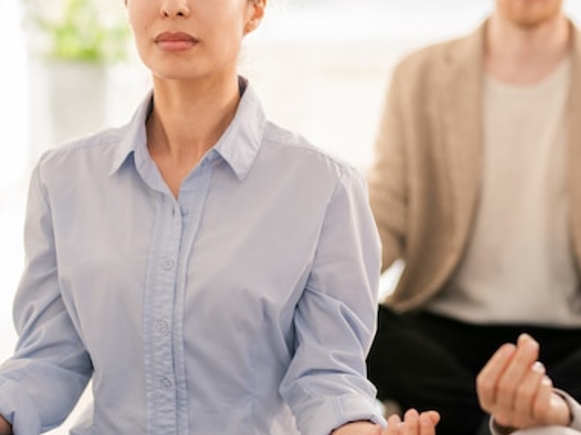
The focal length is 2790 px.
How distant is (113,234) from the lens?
3670 millimetres

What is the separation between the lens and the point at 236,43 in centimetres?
374

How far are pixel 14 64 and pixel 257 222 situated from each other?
32.7ft

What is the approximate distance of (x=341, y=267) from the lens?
358 cm

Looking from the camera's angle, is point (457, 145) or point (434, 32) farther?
point (434, 32)

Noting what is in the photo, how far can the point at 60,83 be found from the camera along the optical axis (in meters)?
13.1

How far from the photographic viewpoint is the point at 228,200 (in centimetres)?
368

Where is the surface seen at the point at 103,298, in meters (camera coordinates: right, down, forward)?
(-0.24, 0.10, 3.60)

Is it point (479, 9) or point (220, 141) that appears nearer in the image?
point (220, 141)

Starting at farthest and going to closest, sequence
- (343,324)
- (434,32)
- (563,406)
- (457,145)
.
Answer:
(434,32) > (457,145) > (343,324) > (563,406)

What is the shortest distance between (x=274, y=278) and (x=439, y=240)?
7.39 ft

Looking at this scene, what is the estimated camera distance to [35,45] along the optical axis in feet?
46.3

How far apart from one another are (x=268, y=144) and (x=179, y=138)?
0.42 feet

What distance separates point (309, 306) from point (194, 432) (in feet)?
0.72

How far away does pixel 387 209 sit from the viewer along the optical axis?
582 centimetres

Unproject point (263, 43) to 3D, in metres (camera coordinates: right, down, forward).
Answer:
(-0.14, -0.93, 14.82)

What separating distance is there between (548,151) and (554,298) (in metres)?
0.32

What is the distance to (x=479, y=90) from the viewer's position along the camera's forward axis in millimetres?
5807

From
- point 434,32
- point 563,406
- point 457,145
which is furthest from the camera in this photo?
point 434,32

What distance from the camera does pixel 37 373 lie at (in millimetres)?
3648

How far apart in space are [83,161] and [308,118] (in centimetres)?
1113

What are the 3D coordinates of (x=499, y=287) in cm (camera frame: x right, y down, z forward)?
(42, 14, 570)

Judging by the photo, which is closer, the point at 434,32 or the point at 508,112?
the point at 508,112
